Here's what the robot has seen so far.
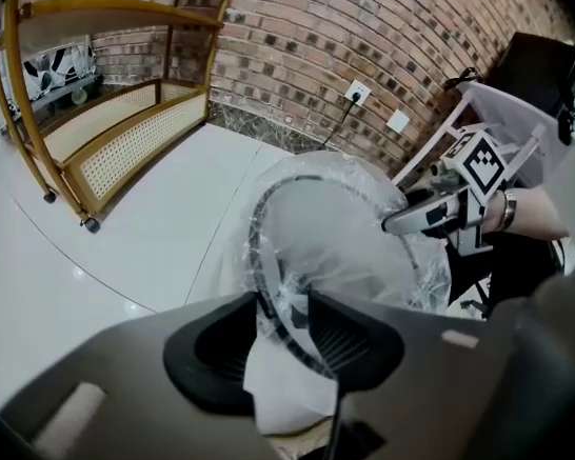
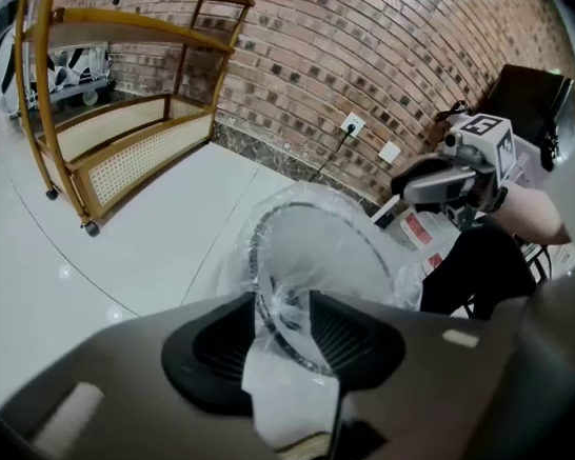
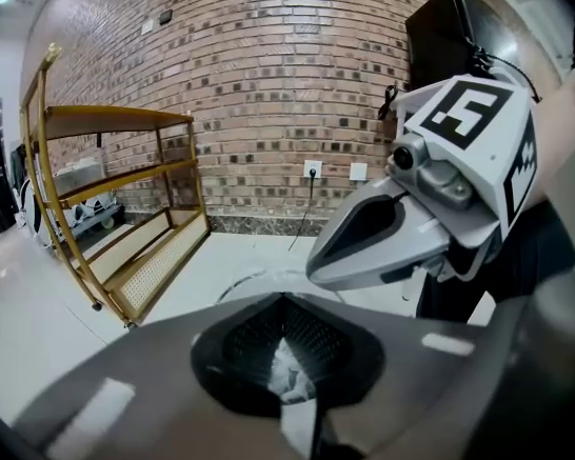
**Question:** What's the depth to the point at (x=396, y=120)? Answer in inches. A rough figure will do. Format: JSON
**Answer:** {"result_in": 25}

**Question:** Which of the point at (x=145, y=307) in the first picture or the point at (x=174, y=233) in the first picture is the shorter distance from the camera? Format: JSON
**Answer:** {"result": "point at (x=145, y=307) in the first picture"}

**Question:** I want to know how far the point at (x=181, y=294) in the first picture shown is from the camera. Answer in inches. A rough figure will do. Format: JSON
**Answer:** {"result_in": 11}

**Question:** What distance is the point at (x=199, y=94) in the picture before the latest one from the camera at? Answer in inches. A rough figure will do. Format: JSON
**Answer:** {"result_in": 22}

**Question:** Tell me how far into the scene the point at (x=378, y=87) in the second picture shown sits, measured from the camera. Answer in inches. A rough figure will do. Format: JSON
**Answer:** {"result_in": 19}

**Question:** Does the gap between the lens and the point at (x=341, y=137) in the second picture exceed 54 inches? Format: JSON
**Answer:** {"result": false}

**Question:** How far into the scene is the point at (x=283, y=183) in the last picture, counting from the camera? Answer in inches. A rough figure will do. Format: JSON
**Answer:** {"result_in": 32}

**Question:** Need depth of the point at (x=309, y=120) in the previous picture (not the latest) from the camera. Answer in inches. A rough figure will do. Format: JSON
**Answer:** {"result_in": 25}

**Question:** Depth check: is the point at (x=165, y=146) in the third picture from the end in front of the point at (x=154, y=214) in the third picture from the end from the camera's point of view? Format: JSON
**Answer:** {"result": false}

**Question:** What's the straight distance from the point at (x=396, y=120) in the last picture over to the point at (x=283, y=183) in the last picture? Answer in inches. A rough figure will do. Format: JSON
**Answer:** {"result_in": 27}

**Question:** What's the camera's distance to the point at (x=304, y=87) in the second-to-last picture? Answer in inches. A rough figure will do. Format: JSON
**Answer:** {"result_in": 21}

